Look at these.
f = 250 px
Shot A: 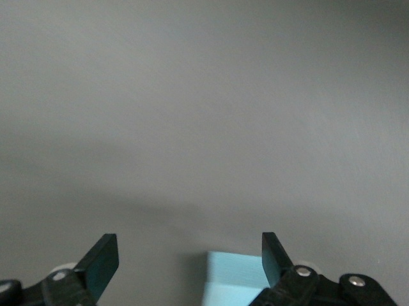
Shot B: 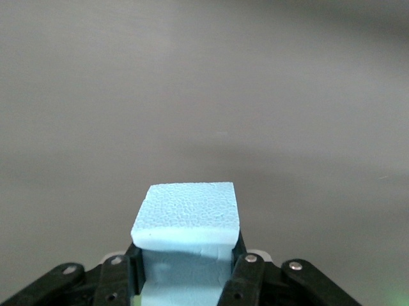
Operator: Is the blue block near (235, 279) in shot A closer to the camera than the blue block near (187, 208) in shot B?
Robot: nope
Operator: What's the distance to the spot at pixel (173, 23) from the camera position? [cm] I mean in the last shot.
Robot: 46.1 cm
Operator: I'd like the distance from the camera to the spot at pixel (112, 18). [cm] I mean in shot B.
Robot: 45.0 cm
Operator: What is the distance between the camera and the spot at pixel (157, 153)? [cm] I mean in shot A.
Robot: 25.2 cm
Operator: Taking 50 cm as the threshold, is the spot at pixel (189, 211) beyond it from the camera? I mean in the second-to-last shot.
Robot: nope
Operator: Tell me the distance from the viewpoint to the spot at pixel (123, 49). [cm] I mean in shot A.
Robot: 24.3 cm
